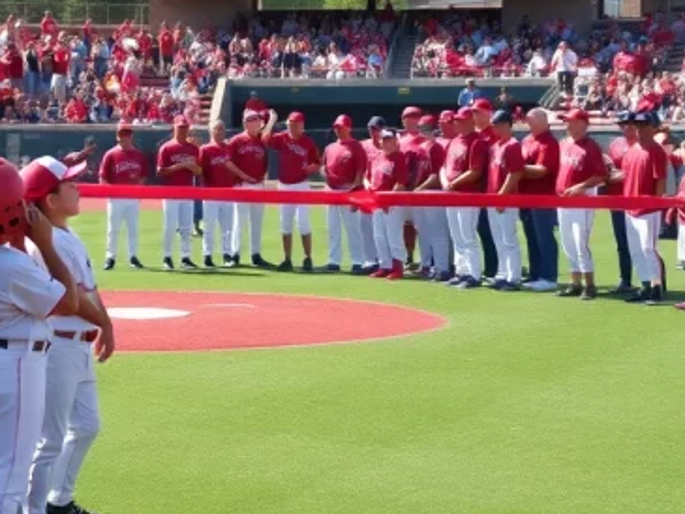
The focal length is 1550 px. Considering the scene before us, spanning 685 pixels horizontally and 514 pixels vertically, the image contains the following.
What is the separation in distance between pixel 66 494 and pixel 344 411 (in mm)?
3278

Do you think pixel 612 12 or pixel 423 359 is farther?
pixel 612 12

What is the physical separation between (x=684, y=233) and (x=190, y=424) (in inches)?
321

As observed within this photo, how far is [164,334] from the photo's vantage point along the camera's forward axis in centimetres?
1451

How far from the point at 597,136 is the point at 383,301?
1476 centimetres

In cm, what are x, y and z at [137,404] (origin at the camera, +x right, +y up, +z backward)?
(-148, -107, -1124)

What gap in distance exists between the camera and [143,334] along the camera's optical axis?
47.6 feet

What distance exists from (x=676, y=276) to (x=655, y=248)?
9.66 ft

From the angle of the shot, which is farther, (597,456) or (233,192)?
(233,192)

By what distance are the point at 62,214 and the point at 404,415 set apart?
13.3 ft

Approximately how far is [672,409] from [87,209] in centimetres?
2158

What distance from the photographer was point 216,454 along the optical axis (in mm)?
9643

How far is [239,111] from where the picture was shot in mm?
39622

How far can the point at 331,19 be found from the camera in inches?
1703

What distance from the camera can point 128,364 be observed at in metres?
12.8

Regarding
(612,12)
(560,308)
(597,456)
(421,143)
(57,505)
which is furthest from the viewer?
(612,12)

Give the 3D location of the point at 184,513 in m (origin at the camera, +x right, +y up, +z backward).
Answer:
(-0.84, -1.37, -8.32)

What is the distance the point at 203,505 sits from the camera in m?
8.48

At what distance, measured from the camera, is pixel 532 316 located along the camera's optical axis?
1615 centimetres

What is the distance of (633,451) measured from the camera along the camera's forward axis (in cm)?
991

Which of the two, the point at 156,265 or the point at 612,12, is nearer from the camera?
the point at 156,265

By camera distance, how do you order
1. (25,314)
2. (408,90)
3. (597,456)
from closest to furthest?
(25,314)
(597,456)
(408,90)

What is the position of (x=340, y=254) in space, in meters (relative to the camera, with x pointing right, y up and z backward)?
(-0.03, 0.04, -21.19)
